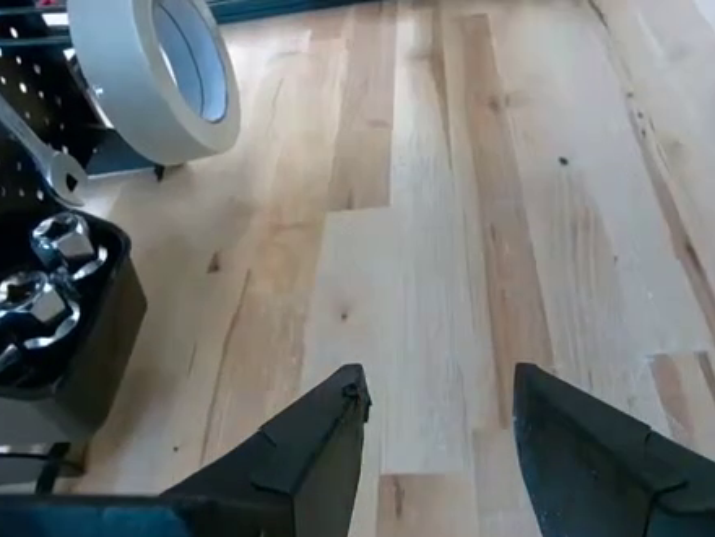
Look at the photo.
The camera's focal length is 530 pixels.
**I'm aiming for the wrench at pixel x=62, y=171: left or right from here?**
Left.

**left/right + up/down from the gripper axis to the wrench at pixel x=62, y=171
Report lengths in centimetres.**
Left: 19.3cm, up: 2.3cm.

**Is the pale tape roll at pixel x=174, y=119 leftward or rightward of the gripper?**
Left.

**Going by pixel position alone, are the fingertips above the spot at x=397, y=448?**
Yes.

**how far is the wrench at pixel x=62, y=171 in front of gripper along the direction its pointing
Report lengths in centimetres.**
19.4cm.

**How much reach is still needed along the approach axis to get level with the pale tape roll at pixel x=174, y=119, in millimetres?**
214mm.

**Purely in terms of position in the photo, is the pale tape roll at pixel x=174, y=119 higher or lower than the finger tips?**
Higher.

